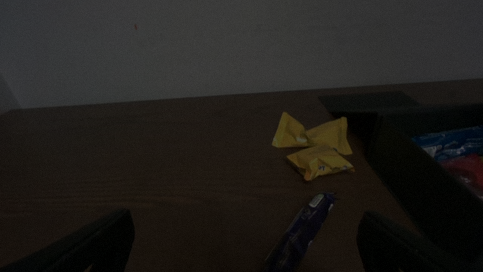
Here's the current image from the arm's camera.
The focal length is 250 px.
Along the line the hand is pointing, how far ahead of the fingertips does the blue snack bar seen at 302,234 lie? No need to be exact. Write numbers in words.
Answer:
Four inches
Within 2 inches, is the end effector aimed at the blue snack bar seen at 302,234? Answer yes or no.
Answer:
No
